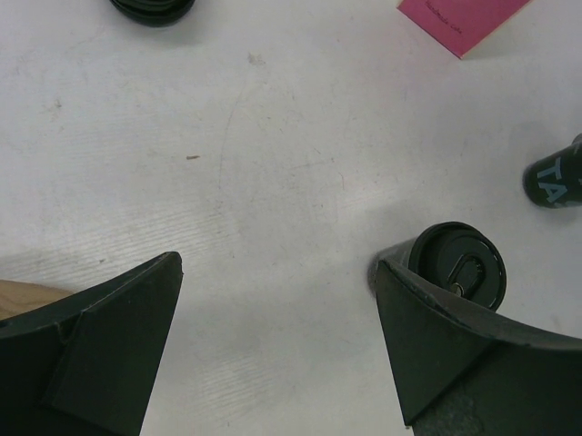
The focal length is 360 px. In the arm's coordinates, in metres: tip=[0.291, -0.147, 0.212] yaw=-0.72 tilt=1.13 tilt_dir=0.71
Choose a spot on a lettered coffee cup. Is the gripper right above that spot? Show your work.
Lettered coffee cup: at (556, 177)
Spot straight below the gripper: (223, 283)
Error right in the picture ≈ 0.373 m
Error up in the picture ≈ 0.130 m
Picture right, in the arm's axes = (cos(yaw), sin(yaw)) = (cos(-0.72), sin(-0.72)) = (0.752, -0.659)
Picture up, in the arm's axes = (-sin(yaw), cos(yaw)) = (0.659, 0.752)
Move = error right × picture right + error up × picture up = 0.373 × (0.752, -0.659) + 0.130 × (0.659, 0.752) = (0.366, -0.148) m
Target = tip + move = (0.291, -0.147) + (0.366, -0.148) = (0.657, -0.295) m
Distance to move = √(0.366² + (-0.148)²) = 0.395 m
Lined up (within 0.02 m)? 0.395 ≥ 0.02, so no
